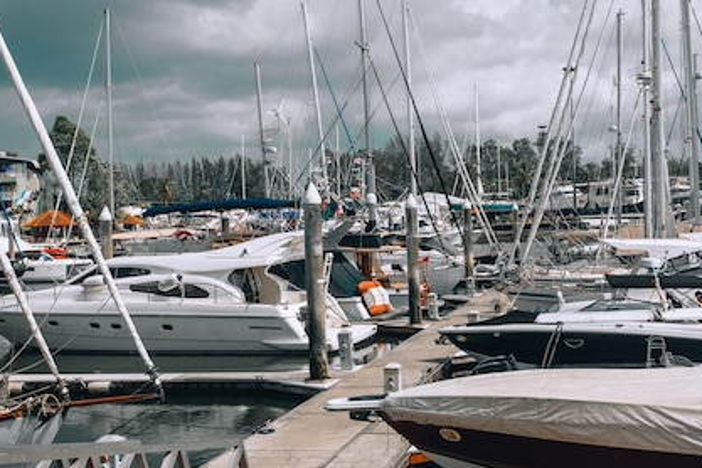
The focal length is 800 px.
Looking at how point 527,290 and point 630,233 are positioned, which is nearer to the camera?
point 527,290

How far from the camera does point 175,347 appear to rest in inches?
793

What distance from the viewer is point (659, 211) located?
20.7 m

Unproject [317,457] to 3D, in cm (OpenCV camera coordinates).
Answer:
(-41, 273, 978)

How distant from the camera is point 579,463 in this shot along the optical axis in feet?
23.5

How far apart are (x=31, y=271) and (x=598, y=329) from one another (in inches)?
1337

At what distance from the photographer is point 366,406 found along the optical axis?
8356 millimetres

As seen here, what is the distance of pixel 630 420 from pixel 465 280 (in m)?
24.6

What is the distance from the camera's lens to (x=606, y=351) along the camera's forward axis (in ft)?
39.9

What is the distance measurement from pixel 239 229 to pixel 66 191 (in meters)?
32.6

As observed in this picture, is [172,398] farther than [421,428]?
Yes

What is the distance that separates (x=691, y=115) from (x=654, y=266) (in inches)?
553

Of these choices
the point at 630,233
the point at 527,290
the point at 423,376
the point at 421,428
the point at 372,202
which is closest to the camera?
the point at 421,428

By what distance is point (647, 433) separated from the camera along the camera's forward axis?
6633mm

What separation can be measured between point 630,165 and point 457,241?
15.3 metres

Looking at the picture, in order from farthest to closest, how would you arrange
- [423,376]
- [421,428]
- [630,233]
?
1. [630,233]
2. [423,376]
3. [421,428]

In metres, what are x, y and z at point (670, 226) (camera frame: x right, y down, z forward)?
(8.51, -0.21, 20.73)

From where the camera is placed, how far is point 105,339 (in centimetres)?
2082

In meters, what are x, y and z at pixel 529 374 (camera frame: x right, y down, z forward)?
(1.88, 1.48, 8.29)

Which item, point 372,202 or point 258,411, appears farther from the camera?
point 372,202

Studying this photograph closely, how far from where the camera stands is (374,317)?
23879mm

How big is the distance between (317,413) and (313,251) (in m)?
4.67

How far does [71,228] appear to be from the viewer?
63301mm
